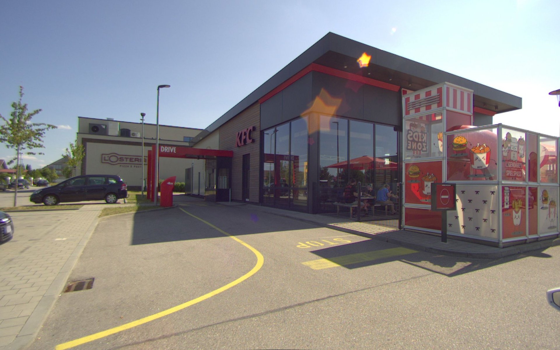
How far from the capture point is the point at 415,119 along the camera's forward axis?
8516 millimetres

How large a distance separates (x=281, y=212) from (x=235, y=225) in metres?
3.18

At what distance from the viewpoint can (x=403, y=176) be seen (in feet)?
26.8

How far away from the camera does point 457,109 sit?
7.51 m

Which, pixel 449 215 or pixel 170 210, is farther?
pixel 170 210

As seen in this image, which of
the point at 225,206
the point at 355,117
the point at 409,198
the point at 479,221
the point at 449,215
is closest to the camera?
the point at 479,221

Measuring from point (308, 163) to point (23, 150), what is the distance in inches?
508

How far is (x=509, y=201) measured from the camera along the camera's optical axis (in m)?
6.50

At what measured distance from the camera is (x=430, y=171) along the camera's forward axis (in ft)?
24.6

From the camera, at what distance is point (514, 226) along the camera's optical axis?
6562mm

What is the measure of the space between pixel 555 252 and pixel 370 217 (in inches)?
196

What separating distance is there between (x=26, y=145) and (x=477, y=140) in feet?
59.5

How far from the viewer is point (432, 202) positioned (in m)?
6.34

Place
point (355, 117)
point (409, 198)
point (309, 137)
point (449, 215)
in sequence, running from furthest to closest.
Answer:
point (355, 117) > point (309, 137) > point (409, 198) > point (449, 215)

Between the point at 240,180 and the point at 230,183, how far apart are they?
1956mm

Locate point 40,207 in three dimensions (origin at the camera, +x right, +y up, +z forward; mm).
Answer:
(-10754, -1301, 12766)

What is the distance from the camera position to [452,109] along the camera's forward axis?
7.47 metres

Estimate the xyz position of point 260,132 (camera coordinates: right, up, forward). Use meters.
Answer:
(-1.25, 2.44, 16.31)

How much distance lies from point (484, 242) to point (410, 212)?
194cm

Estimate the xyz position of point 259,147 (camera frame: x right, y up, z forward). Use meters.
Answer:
(-1.27, 1.63, 16.25)

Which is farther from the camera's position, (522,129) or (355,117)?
(355,117)

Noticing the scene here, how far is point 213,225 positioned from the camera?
8833mm

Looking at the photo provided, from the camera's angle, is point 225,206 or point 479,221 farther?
point 225,206
